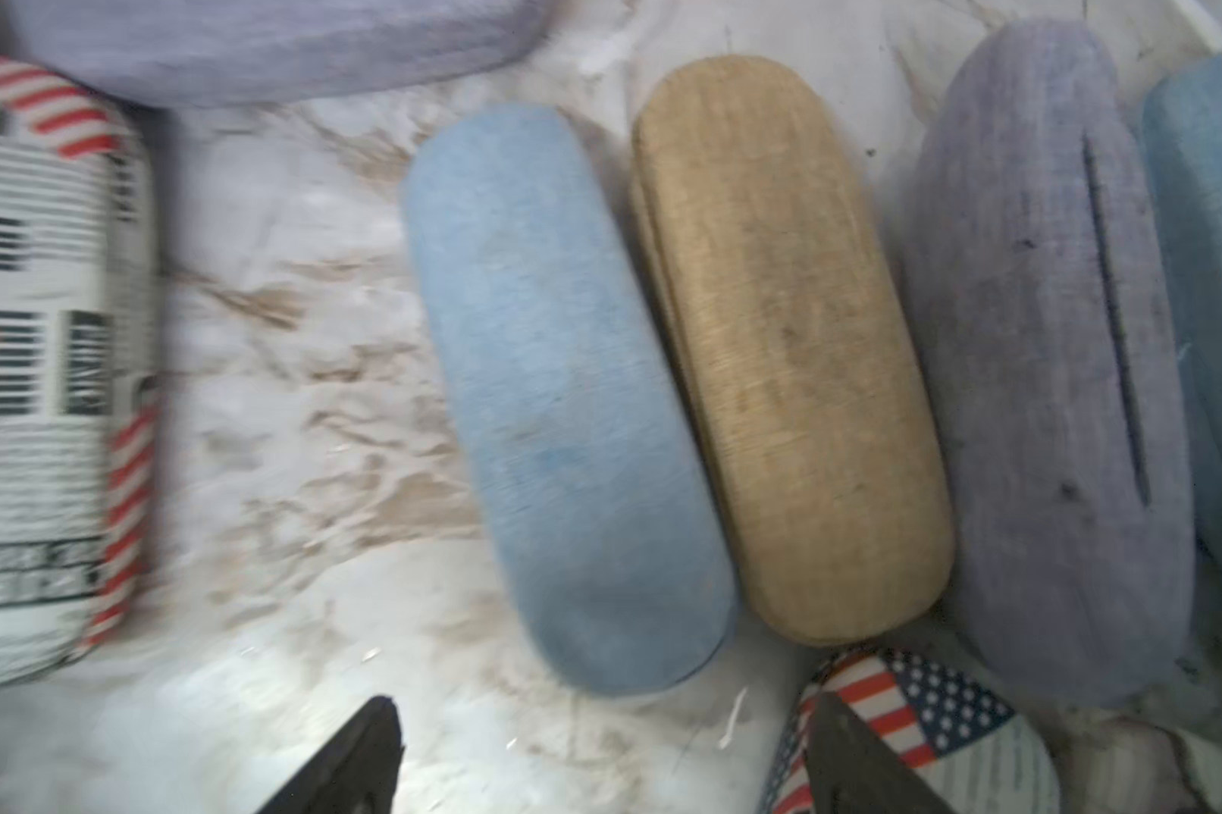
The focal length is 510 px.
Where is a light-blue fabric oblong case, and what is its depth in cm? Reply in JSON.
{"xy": [602, 521], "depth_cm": 13.0}
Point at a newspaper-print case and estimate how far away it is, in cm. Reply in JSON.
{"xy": [20, 224], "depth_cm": 13.7}
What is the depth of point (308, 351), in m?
0.164
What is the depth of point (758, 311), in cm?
13.3
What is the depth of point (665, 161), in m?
0.144
